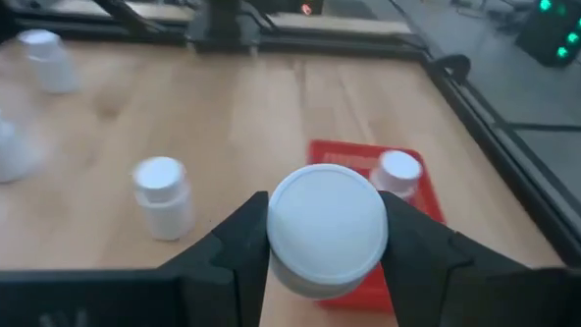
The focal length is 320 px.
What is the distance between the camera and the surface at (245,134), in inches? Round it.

16

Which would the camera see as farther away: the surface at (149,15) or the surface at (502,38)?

surface at (502,38)

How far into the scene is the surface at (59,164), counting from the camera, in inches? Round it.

13

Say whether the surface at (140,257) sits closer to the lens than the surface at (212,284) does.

No.

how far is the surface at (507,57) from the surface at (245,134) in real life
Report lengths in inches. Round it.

133

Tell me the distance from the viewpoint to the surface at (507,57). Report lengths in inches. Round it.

114

